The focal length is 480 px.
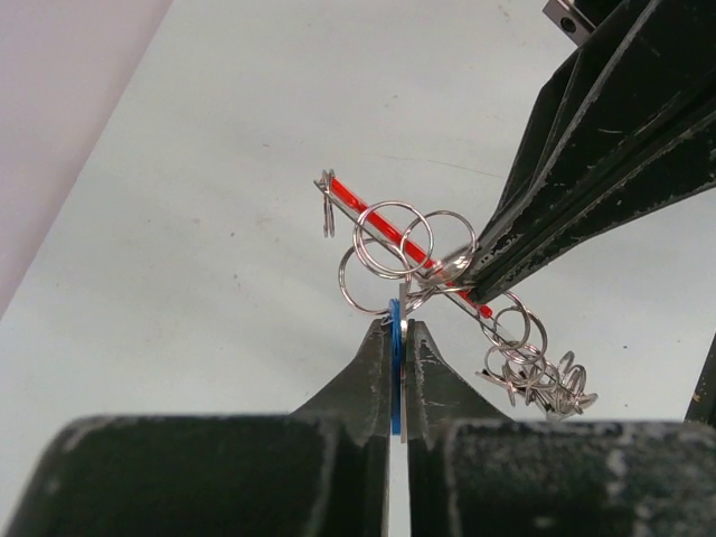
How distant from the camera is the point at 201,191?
0.561m

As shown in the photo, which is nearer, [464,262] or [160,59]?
[464,262]

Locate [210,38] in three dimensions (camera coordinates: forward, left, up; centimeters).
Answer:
(61.2, 18.0, 28.3)

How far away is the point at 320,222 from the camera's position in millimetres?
499

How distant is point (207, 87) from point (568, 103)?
1.797 feet

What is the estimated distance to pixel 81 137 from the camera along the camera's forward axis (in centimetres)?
62.8

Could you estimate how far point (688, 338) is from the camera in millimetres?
358

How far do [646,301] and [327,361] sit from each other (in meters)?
0.286

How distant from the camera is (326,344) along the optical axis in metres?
0.466

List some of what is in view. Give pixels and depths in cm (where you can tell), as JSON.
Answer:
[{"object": "blue tag", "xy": [396, 369], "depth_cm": 10.5}, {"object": "red strap", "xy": [377, 220]}]

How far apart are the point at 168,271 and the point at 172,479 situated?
55.4 centimetres

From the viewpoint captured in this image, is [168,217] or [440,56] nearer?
[440,56]

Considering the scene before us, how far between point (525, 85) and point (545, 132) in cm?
35.0

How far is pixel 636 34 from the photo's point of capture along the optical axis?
0.093 m

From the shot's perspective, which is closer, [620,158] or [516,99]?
[620,158]

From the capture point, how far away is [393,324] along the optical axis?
132mm

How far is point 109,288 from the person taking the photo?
22.63 inches

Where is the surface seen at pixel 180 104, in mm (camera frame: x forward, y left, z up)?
(603, 212, 198)
